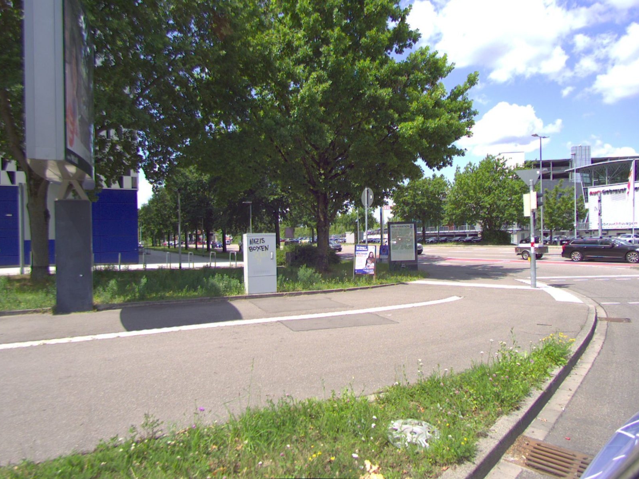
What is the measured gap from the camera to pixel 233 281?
11.6 metres

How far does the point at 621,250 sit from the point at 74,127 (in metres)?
26.7

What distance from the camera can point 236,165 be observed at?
14.9 meters

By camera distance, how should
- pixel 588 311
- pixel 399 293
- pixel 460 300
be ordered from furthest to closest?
pixel 399 293 → pixel 460 300 → pixel 588 311

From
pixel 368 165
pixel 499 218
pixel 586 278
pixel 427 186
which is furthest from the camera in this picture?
pixel 427 186

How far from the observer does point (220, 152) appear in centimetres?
1533

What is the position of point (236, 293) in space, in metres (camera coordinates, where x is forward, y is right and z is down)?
(9.53, -2.01, 1.26)

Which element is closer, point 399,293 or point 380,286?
point 399,293

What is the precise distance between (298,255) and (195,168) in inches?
376

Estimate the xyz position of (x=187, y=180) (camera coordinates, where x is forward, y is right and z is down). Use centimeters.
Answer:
(5208, -1753, -758)

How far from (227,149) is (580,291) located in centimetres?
1237

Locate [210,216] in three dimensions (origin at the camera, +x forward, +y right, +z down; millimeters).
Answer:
(52534, -14558, -3021)

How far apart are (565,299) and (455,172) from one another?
4829 cm

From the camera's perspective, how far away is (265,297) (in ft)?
31.1

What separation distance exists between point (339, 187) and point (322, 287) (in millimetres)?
8186

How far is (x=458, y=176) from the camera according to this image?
55.2 metres

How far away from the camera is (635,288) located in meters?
12.2

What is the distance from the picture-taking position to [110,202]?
25352 millimetres

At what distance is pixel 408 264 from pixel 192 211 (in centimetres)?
3974

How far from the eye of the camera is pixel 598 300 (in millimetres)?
10356

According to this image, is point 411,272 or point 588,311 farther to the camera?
point 411,272

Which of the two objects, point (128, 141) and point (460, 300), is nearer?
point (460, 300)

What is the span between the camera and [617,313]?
8320 mm
